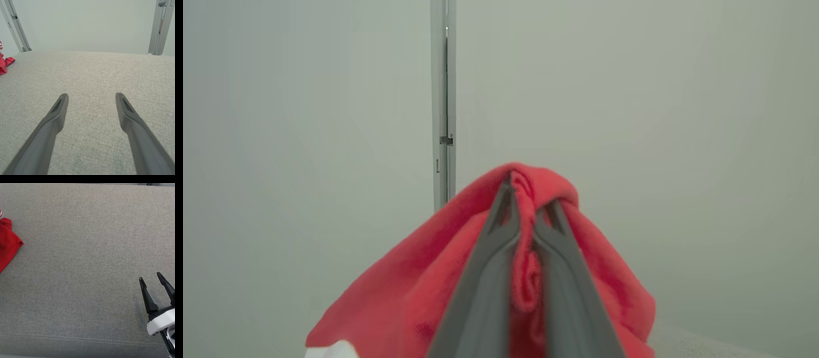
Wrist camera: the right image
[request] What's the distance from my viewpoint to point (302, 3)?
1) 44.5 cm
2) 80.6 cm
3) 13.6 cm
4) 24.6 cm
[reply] 1)
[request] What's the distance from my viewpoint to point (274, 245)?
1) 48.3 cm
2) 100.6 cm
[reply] 1)
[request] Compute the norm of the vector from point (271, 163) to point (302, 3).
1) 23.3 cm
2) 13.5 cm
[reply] 1)
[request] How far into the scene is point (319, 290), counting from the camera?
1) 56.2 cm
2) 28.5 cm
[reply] 1)
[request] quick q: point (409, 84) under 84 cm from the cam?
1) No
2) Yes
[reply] 2)
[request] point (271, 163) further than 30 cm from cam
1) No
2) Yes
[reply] 2)
